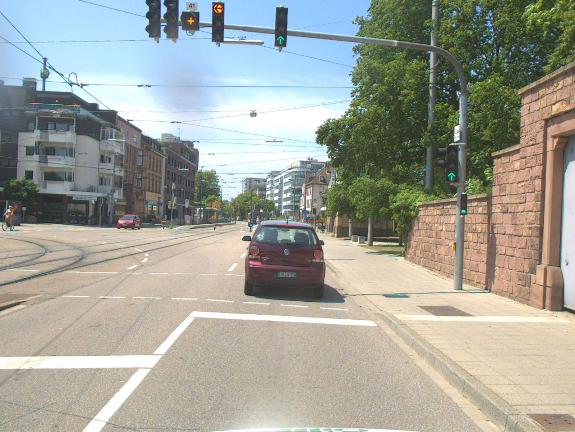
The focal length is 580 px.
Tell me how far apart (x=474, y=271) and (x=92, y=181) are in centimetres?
6448

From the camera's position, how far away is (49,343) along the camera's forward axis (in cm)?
693

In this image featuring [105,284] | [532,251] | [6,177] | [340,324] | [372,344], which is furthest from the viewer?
[6,177]

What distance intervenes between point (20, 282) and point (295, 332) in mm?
8178

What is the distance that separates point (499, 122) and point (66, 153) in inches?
2272

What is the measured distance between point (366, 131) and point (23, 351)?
18.8m

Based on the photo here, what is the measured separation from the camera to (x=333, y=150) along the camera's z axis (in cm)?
2691

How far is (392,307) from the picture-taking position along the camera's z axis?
414 inches

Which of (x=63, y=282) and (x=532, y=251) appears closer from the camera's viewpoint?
(x=532, y=251)

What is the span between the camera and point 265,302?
34.7 ft

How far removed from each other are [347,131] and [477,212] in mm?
11337

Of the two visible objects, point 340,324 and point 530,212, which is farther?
point 530,212

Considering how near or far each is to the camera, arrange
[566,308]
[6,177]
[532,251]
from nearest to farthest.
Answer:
[566,308], [532,251], [6,177]

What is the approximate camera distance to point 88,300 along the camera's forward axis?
1048 centimetres

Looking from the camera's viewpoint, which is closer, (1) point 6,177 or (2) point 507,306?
(2) point 507,306

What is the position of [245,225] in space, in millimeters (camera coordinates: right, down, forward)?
(-4875, 1050, 67437)

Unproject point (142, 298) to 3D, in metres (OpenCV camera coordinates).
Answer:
(-2.63, 1.43, 10.52)

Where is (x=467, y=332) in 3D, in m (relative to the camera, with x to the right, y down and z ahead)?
(2.41, 1.48, 7.76)

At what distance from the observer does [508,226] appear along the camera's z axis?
1196 cm

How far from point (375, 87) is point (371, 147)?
398 cm

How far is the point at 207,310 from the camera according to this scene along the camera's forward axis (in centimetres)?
931

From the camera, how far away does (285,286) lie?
1093 centimetres

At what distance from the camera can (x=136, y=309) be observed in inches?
371
